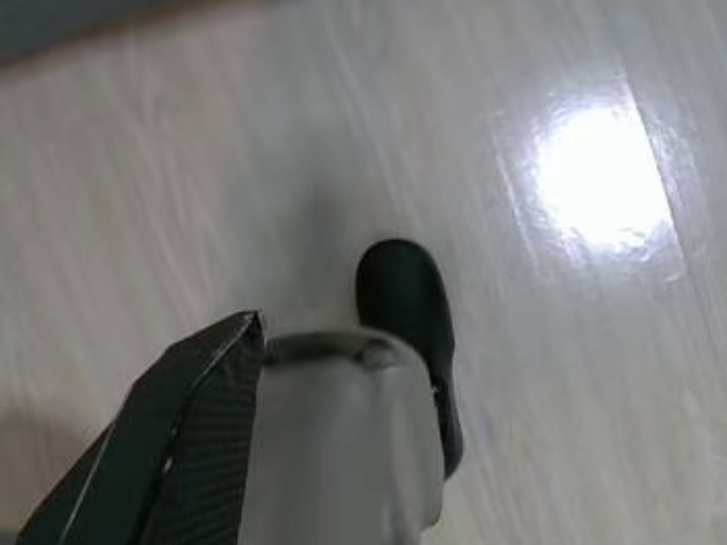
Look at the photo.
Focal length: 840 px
the depth at the pale wood-look floor @ [674, 56]? Reply in plain English. Answer: The camera's distance to the pale wood-look floor @ [674, 56] comes out to 61.2 cm.
Camera-to-surface at [558, 391] range? Reply in plain English. Answer: The camera sees the surface at [558, 391] at a depth of 65.3 cm.
Tell me how far it is between the pale wood-look floor @ [674, 56] and the surface at [558, 391]. Reply in plain English. Answer: A straight line from the pale wood-look floor @ [674, 56] to the surface at [558, 391] would be 27.5 cm long.
How far does the surface at [639, 308] lie from the point of view of this shot? Reply in plain English. Answer: In this image, the depth of the surface at [639, 308] is roughly 63.7 cm.
